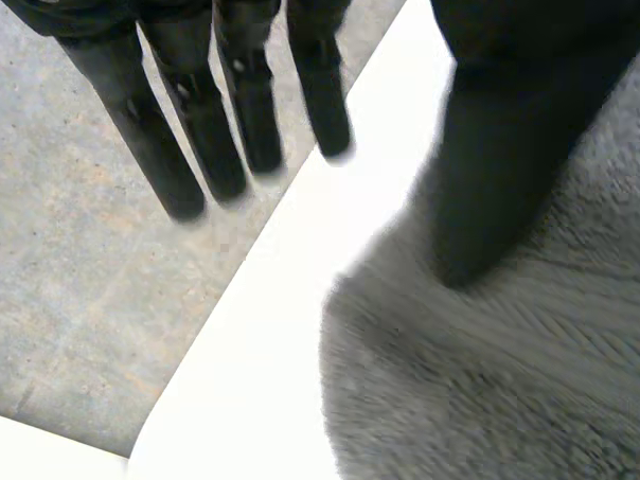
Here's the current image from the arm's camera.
Query: What distance is the grey concrete floor located at (71, 277) from the camera at, in cm? Number only.
Result: 47.2
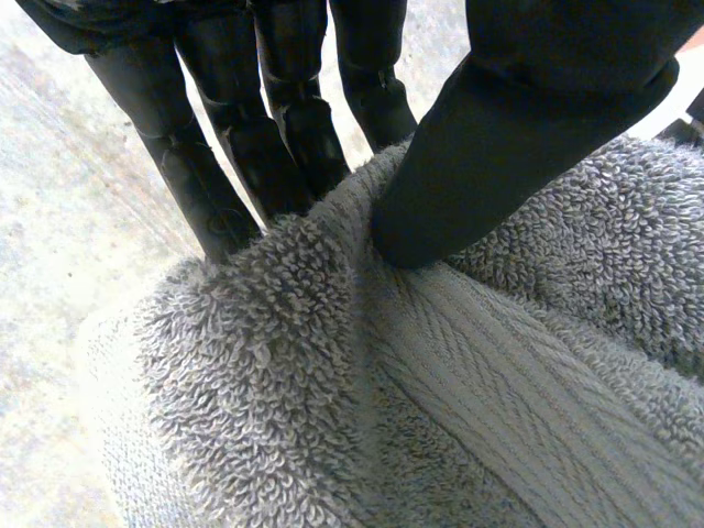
Query: What distance is the spot at pixel (2, 330) from the camera at, in cm? Number only.
Result: 56.5
